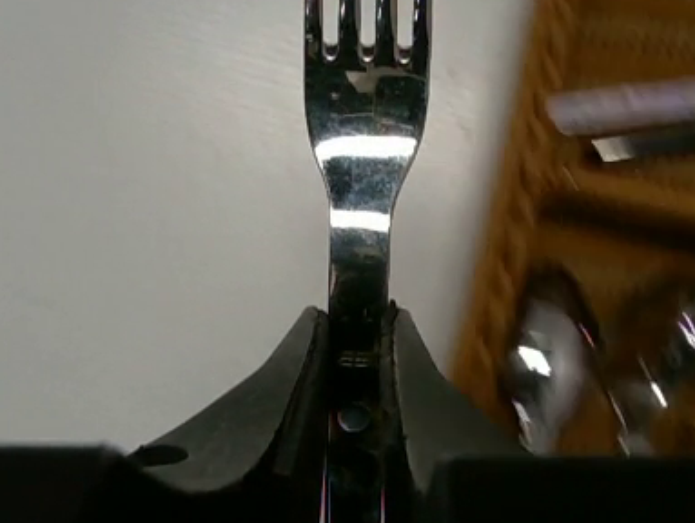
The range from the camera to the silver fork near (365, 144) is 5 inches.
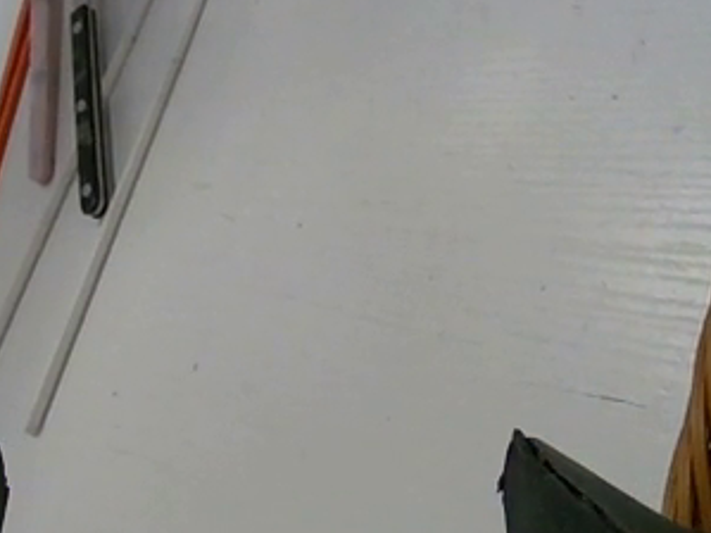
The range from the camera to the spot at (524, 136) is 12 inches.
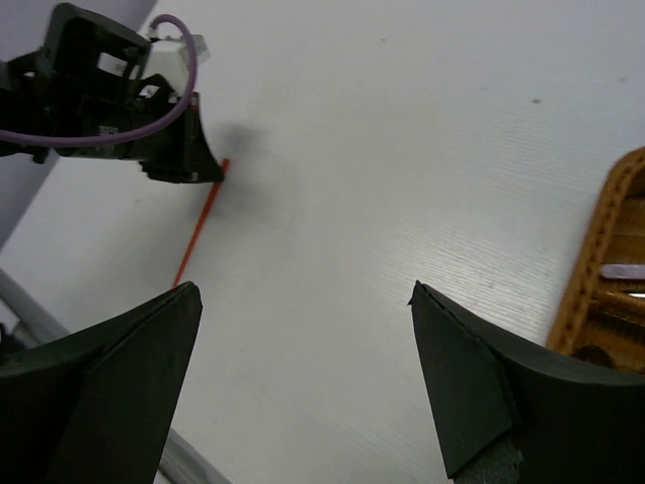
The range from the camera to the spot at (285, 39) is 22 inches.
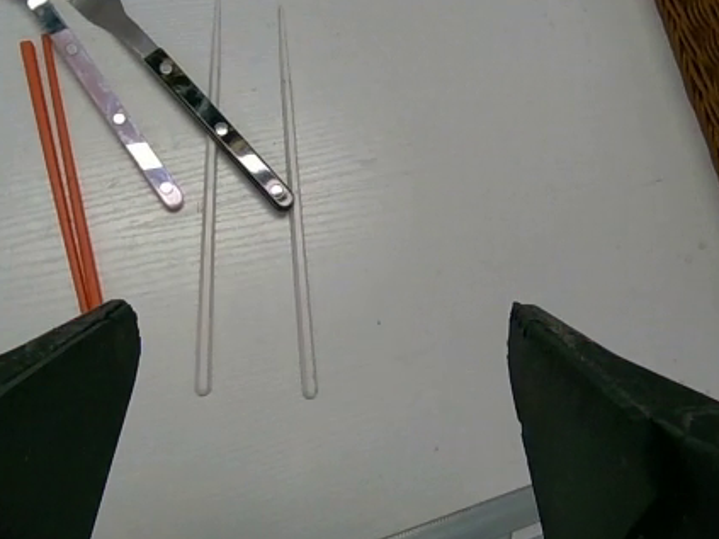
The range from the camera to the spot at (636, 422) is 3 inches.
